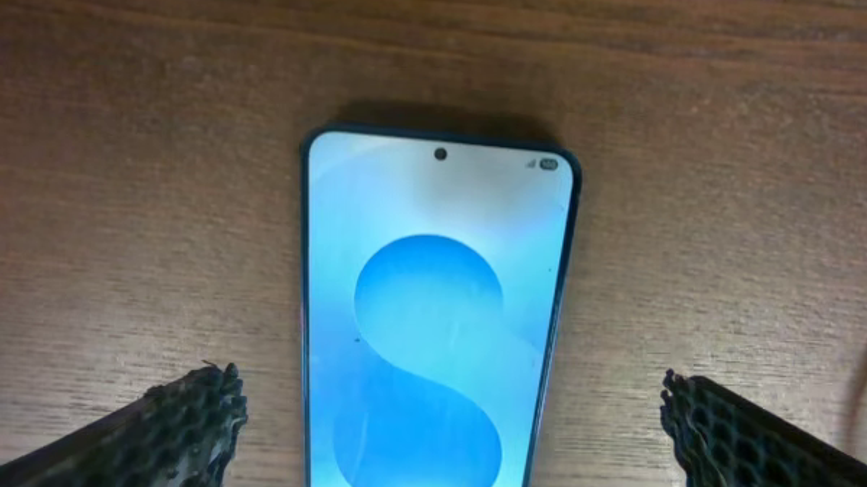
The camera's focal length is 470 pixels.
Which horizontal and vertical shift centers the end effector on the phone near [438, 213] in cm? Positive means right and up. (-0.6, +1.9)
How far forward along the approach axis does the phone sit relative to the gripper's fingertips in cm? 4.9
